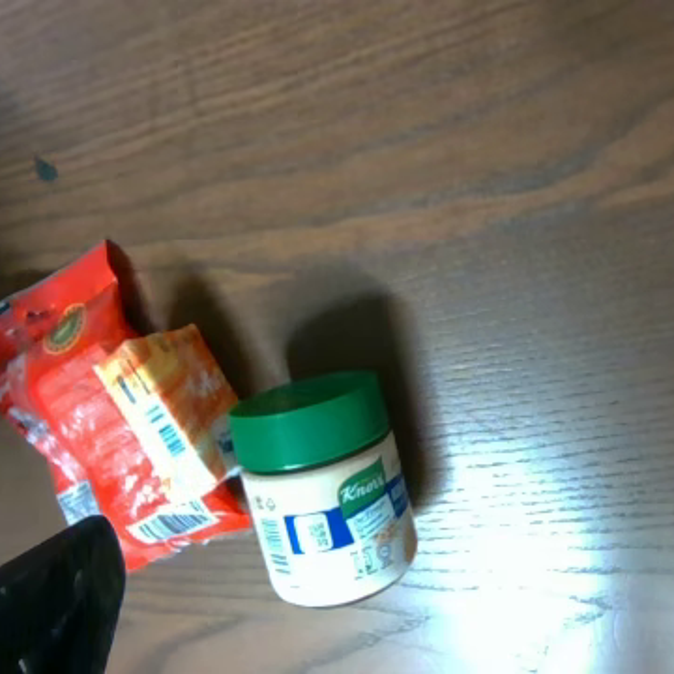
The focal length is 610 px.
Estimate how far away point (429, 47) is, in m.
0.249
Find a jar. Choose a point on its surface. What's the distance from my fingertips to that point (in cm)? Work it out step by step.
Where the fingertips would meet: at (410, 557), depth ~ 9.5 cm
Jar: at (311, 433), depth ~ 23.1 cm
Ahead = object depth - fingertip depth = 23.1 - 9.5 = 13.6 cm
Right of the fingertips ~ -3.8 cm
Down from the fingertips ~ 0.3 cm
Total distance = sqrt(ahead**2 + right**2 + down**2) = sqrt(13.6**2 + (-3.8)**2 + 0.3**2) = 14.1 cm
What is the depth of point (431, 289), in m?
0.269
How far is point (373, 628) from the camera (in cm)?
31.4
